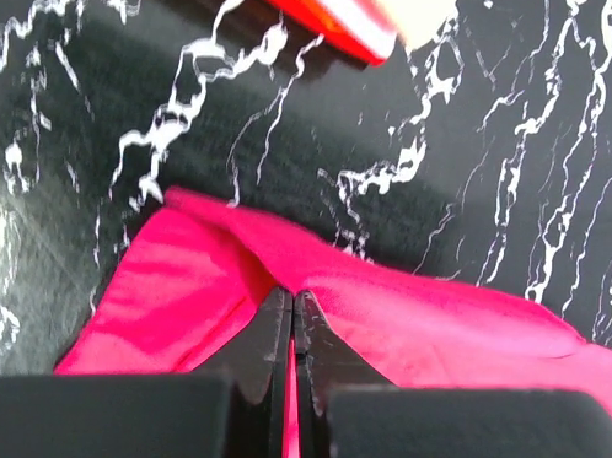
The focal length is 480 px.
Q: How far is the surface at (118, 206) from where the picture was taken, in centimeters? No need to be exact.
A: Roughly 22 cm.
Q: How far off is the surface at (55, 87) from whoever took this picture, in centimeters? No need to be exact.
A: Roughly 20 cm.
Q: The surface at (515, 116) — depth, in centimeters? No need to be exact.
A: Roughly 33 cm.
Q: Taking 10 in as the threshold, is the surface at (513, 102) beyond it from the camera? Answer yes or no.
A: Yes.
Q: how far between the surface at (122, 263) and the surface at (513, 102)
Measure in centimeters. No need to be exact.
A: Roughly 27 cm.
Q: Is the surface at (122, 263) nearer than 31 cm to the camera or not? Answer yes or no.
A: Yes.
